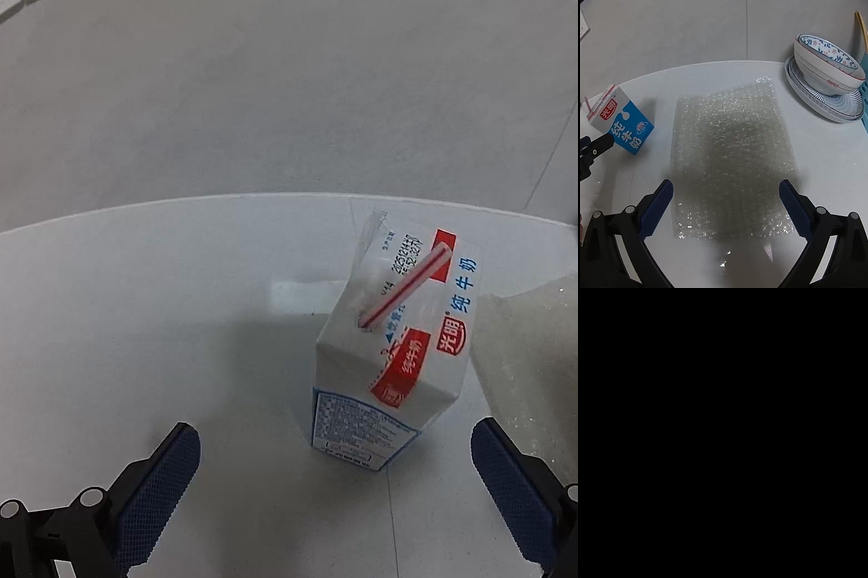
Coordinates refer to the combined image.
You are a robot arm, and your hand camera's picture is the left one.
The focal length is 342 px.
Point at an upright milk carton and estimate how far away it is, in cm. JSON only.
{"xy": [382, 352], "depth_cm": 8.9}
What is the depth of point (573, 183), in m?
0.28
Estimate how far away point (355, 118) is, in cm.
23.2
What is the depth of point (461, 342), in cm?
9.2
